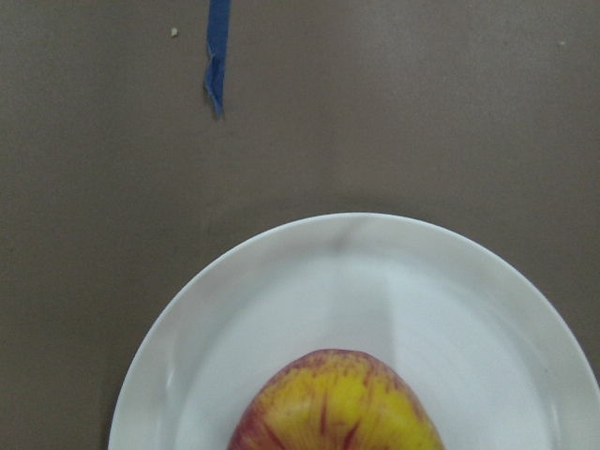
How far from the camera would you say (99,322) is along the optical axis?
0.183 meters

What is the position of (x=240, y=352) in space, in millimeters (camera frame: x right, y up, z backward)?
(-24, -51, -176)

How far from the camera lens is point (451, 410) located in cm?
17.5

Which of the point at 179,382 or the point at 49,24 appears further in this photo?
the point at 49,24

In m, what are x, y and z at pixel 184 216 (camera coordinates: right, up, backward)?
(-0.051, 0.005, -0.190)

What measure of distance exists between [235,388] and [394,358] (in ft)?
0.214

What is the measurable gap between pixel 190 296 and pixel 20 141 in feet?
0.359

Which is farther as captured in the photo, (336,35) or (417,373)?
(336,35)

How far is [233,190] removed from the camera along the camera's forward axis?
0.192 meters

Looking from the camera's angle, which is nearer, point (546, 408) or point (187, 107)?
point (546, 408)

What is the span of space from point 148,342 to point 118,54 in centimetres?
13.1

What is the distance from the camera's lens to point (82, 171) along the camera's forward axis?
19.2cm

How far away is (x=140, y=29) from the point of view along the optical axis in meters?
0.202

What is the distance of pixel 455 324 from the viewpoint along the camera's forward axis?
0.179 meters

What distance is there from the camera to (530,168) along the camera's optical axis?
0.194 metres

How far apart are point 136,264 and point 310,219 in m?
0.079

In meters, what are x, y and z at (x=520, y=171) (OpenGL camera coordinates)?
(0.098, 0.025, -0.193)

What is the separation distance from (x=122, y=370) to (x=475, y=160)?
0.177 m

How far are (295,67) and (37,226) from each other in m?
0.134

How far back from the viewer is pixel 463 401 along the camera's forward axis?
17.5 centimetres

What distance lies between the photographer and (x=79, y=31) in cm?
20.1
